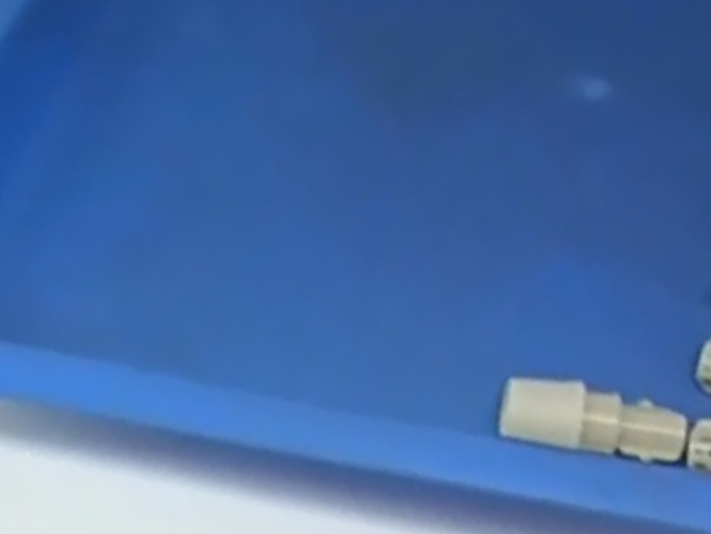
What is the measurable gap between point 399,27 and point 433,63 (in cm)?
2.2

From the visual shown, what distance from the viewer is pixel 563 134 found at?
1.487 feet

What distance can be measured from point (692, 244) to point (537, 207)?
5.7 centimetres

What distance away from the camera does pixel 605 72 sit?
0.465 metres

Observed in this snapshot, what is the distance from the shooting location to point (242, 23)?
1.594 feet

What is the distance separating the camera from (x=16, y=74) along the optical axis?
456 mm

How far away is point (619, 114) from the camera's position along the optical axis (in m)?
0.451

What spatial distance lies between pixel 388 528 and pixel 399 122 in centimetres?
15.1

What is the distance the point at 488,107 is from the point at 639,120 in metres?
0.056

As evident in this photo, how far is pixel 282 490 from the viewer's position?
40.0 centimetres

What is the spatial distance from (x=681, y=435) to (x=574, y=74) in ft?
0.515

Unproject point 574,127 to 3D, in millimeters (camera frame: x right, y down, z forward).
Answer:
(79, -51, 454)

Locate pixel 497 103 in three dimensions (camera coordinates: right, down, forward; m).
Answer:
(0.052, -0.061, 0.468)

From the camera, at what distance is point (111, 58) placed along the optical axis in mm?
468

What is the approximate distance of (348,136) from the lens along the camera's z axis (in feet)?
1.518

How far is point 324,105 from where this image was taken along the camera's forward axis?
470mm

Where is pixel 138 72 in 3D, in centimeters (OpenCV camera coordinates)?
(-7.6, -6.9, 46.8)

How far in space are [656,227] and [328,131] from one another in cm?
12.4
